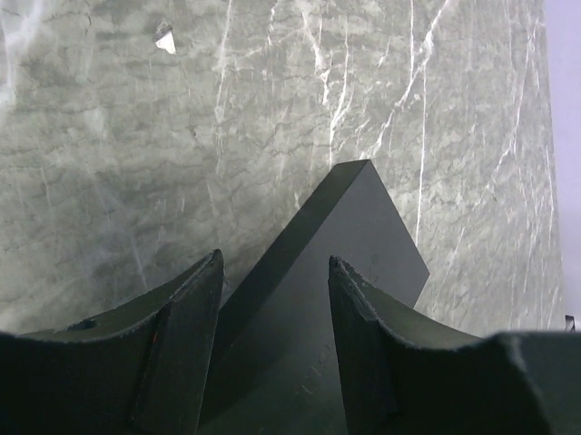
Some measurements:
Out of the surface at column 477, row 63 and the surface at column 132, row 144, which is closer in?
The surface at column 132, row 144
What distance is the surface at column 247, row 99 from the camera at? (in millimeters)
176 mm
How far from the camera would you say the surface at column 430, row 31 is? (in millimeters)
295 mm
For this photo, is the surface at column 152, row 211 or the surface at column 33, row 200 closer to the camera?
The surface at column 33, row 200
Need depth of the surface at column 487, row 73 from the camera. (in millimeters)
374 mm
How far would I have to move to get from the surface at column 152, row 211 to the surface at column 477, row 63 in a straight line? (in millimeters)
362 mm
